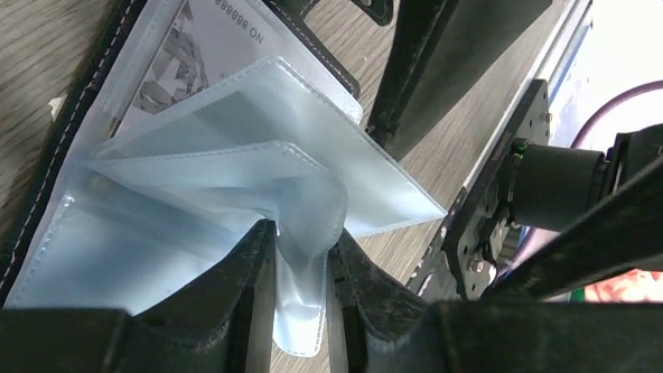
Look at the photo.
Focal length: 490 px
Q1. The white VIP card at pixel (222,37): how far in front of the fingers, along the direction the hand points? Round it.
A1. 3 cm

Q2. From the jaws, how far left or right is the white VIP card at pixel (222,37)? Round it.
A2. 2 cm to the left

